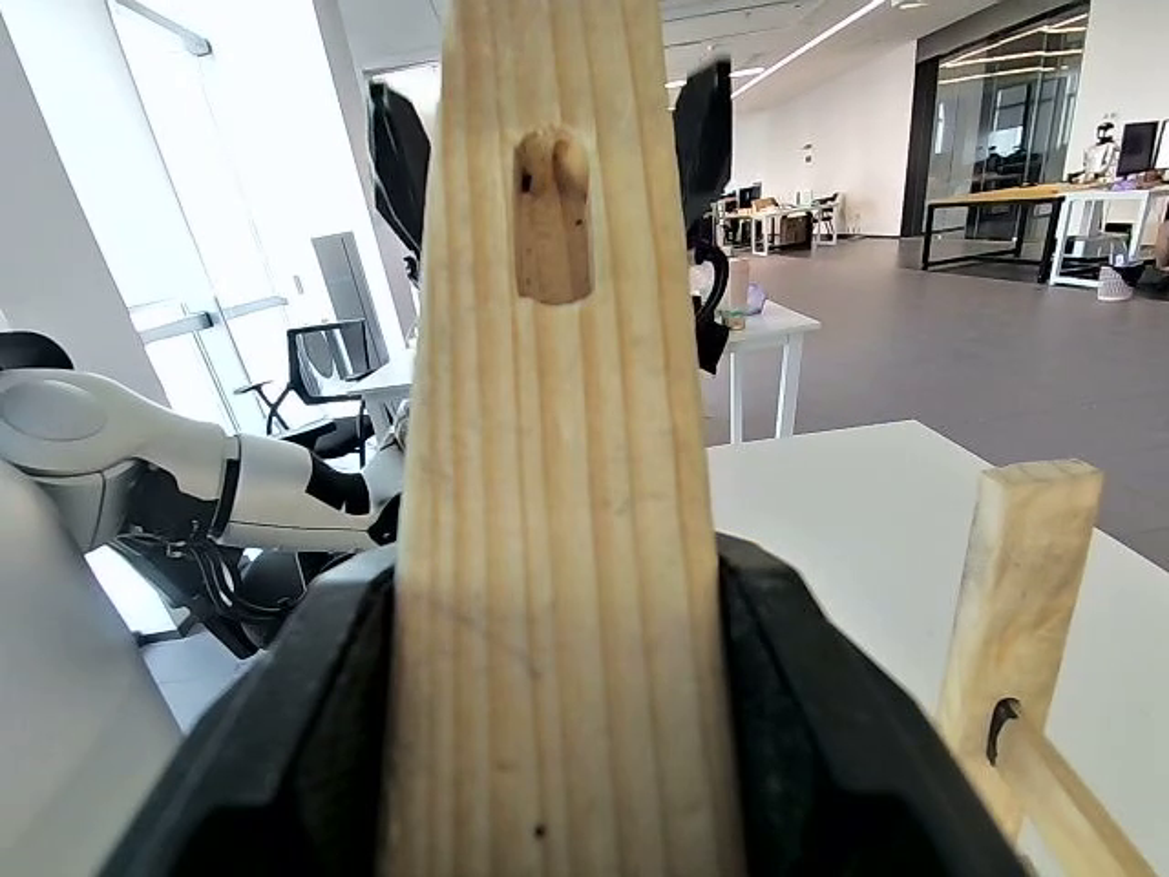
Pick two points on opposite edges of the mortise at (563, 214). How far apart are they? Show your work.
Physical size ≈ 1.3 cm
Edge pixels: (514, 216), (591, 214)
Size in pixels = √((591 − 514)² + (216 − 214)²) = 77 px
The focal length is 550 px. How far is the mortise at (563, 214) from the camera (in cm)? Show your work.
Depth = focal length × physical size ÷ size in pixels = 550 × 1.3 ÷ 77 = 9.3 cm
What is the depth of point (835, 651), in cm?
6.5
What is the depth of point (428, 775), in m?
0.070
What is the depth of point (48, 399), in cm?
29.2
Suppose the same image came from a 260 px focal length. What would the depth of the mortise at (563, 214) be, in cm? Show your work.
Depth = focal length × physical size ÷ size in pixels = 260 × 1.3 ÷ 77 = 4.4 cm
